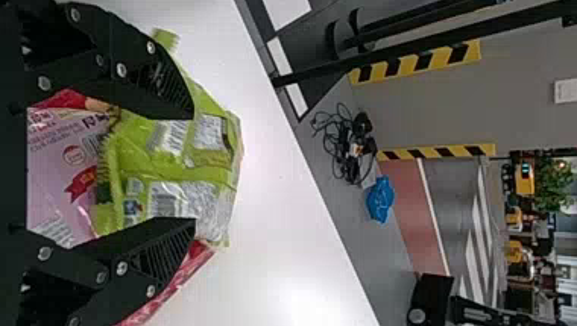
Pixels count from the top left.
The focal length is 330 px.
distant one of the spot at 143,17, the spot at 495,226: the spot at 495,226
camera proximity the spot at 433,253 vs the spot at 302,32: the spot at 302,32
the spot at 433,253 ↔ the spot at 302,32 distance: 2.93 meters
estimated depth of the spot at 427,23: 1.79 meters
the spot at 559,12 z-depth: 0.91 meters
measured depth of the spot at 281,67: 1.65 meters
